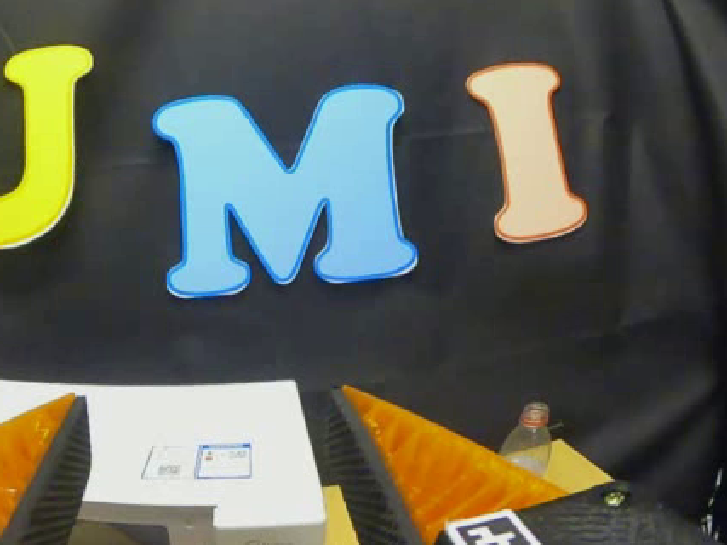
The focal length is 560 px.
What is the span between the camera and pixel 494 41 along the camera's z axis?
77.9cm

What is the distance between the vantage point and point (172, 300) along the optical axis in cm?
69.2

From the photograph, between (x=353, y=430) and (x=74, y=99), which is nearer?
(x=353, y=430)

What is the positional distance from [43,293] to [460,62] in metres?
0.715

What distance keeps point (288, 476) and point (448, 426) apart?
0.422 m

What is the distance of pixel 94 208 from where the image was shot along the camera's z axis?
0.646 m

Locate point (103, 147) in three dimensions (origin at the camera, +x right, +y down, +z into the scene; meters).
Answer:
(-0.340, -0.183, 0.639)

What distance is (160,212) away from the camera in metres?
0.672

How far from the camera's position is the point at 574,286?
2.729 feet

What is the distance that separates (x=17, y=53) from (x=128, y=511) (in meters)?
0.674

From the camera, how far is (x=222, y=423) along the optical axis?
20.02 inches

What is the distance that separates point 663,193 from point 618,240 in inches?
5.37

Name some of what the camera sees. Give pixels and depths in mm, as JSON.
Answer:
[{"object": "microwave", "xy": [211, 458], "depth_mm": 437}]

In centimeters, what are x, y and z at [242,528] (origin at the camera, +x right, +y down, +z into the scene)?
(-6.8, 21.2, 34.6)

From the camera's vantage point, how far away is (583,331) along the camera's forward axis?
83.7cm

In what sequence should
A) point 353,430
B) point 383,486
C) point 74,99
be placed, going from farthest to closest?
1. point 74,99
2. point 353,430
3. point 383,486

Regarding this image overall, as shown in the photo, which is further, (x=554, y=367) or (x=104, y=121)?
(x=554, y=367)

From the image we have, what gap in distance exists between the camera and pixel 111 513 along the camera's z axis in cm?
35.0
